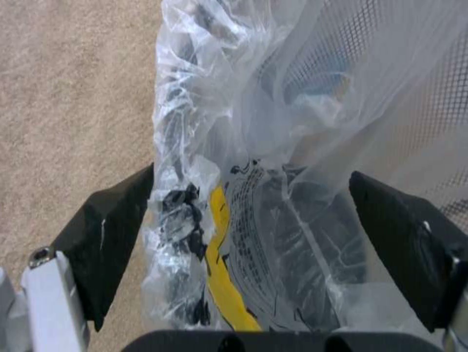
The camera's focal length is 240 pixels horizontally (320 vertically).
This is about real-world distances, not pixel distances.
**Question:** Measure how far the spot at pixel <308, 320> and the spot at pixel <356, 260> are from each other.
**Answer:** 7.8 cm

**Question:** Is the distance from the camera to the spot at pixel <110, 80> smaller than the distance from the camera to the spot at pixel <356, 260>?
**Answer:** Nope

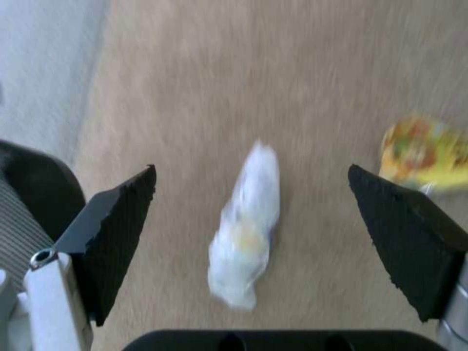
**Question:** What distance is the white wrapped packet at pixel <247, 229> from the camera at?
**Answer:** 25.2 cm

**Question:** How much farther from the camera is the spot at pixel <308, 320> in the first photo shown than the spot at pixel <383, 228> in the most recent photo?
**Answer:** 17.3 cm

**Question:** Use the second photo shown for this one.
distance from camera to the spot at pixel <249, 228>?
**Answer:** 25.1 cm

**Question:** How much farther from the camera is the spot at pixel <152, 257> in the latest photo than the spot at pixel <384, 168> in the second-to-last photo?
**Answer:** 16.9 cm

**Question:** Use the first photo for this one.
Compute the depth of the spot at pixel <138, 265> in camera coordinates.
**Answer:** 29.3 cm

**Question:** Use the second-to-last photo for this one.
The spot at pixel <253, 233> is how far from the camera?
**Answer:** 27.9 cm

